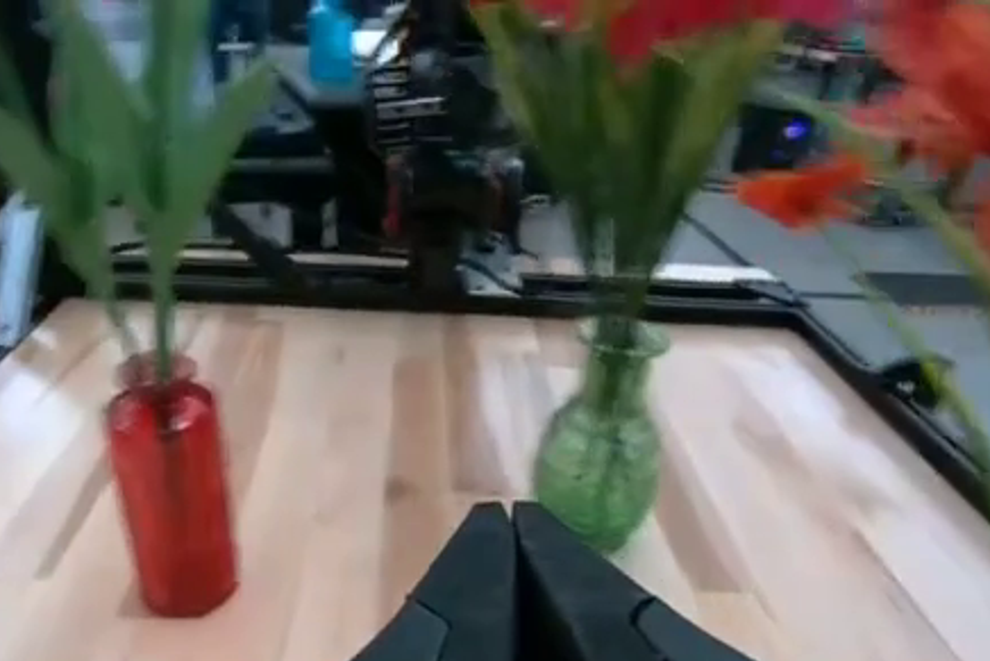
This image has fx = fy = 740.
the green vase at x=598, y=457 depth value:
40 centimetres
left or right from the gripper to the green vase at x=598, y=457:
right
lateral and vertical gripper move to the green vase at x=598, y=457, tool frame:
7 centimetres to the right, 11 centimetres down
